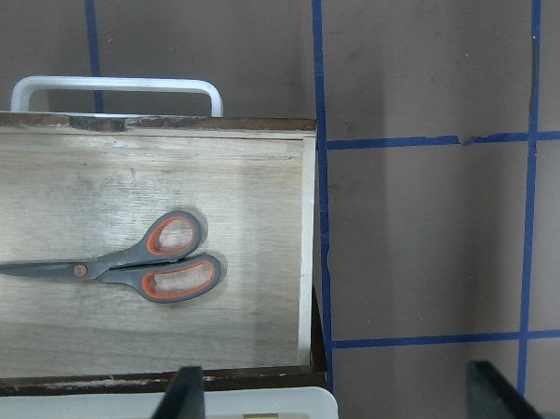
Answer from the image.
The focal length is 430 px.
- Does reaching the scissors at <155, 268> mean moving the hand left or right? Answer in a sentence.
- Relative to my fingers, the scissors at <155, 268> is on my left.
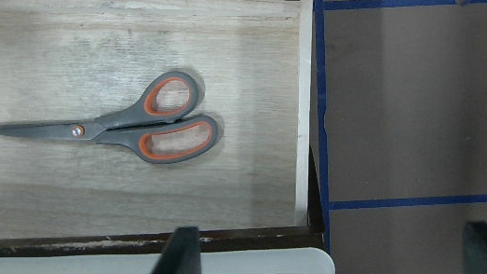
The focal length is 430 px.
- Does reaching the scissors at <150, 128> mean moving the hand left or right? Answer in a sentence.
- Relative to my fingers, the scissors at <150, 128> is on my left.
